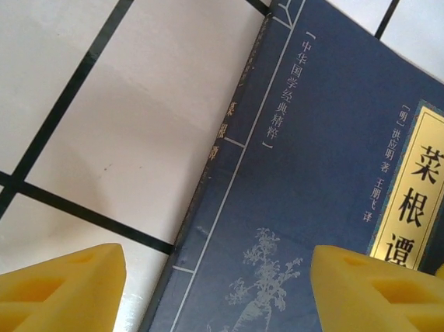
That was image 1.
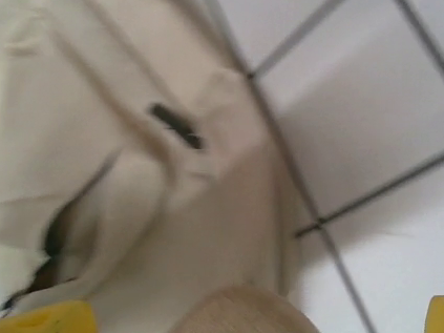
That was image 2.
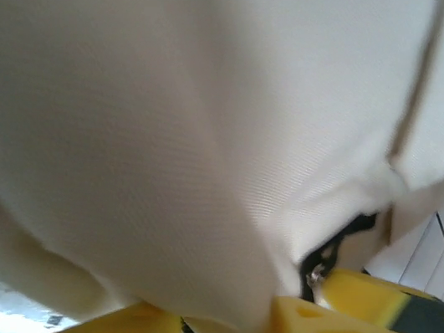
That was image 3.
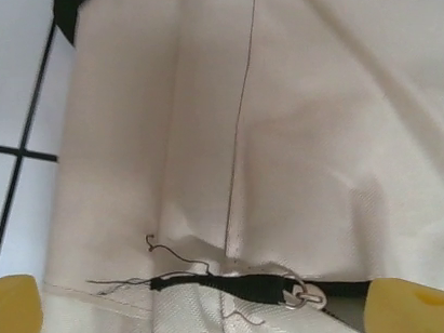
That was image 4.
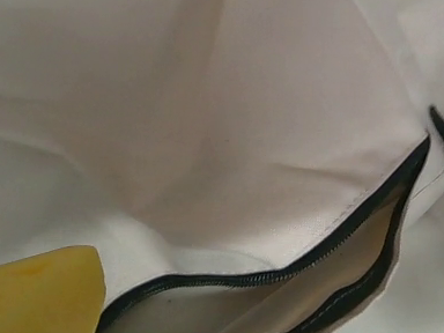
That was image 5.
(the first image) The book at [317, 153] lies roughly 6.0 centimeters from the fingertips.
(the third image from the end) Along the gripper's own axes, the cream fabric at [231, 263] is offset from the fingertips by 0.1 centimeters to the right, 1.9 centimeters up and 0.3 centimeters back.
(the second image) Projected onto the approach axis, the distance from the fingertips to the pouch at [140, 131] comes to 19.5 centimeters.
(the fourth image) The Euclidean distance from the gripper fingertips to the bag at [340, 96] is 11.5 centimeters.
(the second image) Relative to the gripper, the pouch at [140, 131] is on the left.
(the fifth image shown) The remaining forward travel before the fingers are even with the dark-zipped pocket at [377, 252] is 9.5 centimeters.
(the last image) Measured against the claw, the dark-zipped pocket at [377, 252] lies right.
